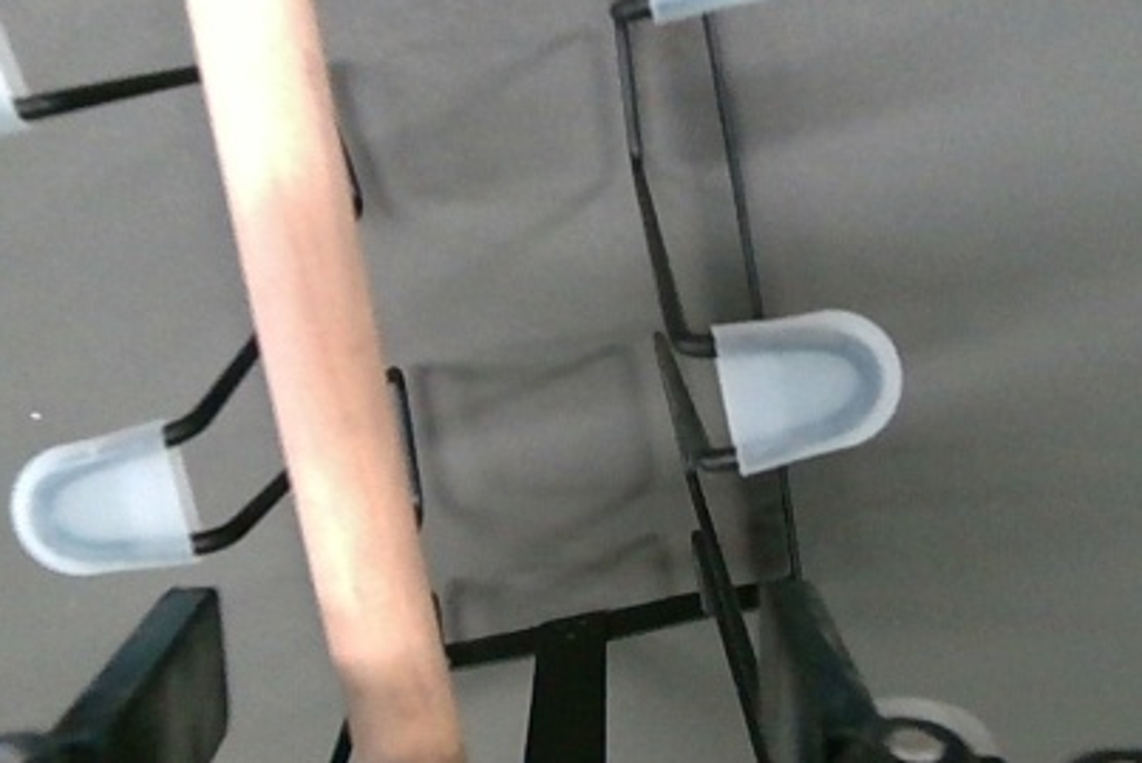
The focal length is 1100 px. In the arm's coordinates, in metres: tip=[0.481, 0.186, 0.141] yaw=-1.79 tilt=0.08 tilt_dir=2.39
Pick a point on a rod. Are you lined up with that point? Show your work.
Rod: at (315, 387)
Going straight down, the gripper lands at: (495, 671)
Gap right in the picture ≈ -0.016 m
Gap up in the picture ≈ 0.053 m
Picture right, in the arm's axes = (cos(yaw), sin(yaw)) = (cos(-1.79), sin(-1.79)) = (-0.217, -0.976)
Picture up, in the arm's axes = (-sin(yaw), cos(yaw)) = (0.976, -0.217)
Move = gap right · picture right + gap up · picture up = -0.016 · (-0.217, -0.976) + 0.053 · (0.976, -0.217) = (0.055, 0.004) m
Target = tip + move = (0.481, 0.186) + (0.055, 0.004) = (0.536, 0.190) m
Length of the move = √(0.055² + 0.004²) = 0.055 m
Lined up (within 0.02 m)? 0.055 ≥ 0.02, so no
